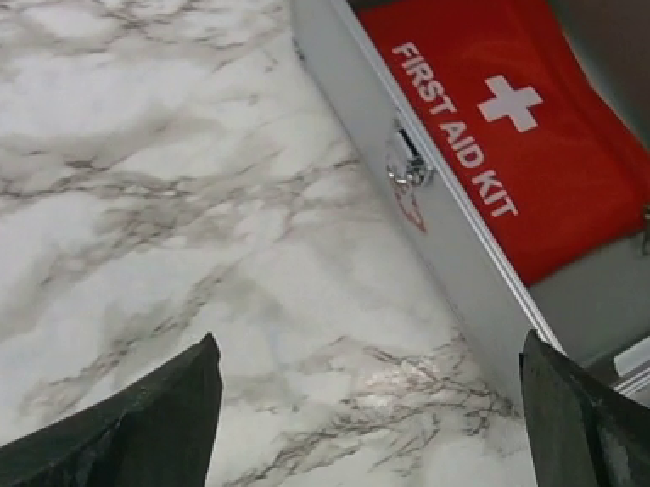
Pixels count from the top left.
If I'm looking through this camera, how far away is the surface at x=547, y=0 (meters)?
0.403 m.
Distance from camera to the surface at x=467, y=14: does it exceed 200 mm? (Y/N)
Y
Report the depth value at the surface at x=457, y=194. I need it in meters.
Roughly 0.257 m from the viewpoint.
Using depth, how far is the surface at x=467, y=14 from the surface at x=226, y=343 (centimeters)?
22.8 cm or so.
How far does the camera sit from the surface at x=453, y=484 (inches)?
13.3 in from the camera.
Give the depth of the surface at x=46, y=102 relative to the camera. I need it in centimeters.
Roughly 40.6 cm from the viewpoint.
